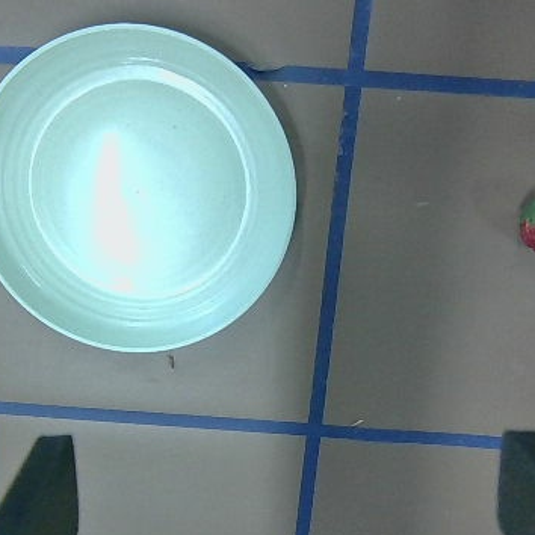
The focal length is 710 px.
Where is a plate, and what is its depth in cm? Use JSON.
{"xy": [132, 188], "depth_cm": 44.1}
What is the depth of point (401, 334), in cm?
47.1
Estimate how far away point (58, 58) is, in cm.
40.6
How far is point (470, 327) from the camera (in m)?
0.468
